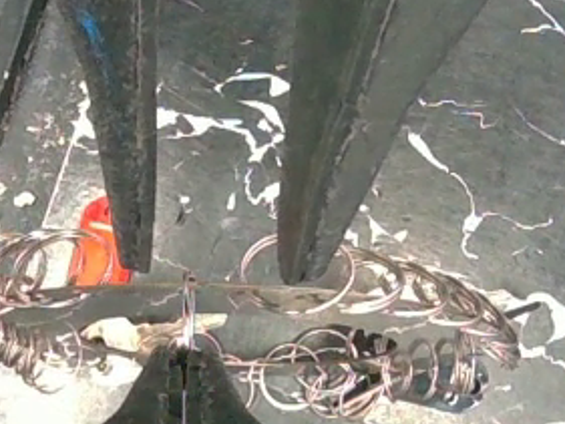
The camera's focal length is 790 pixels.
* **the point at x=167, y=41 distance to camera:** 30 centimetres
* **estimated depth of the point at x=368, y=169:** 11 centimetres
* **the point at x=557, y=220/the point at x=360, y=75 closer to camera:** The point at x=360, y=75
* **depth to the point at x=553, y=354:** 29 centimetres
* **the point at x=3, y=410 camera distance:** 28 centimetres
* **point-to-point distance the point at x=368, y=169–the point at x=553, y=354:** 20 centimetres
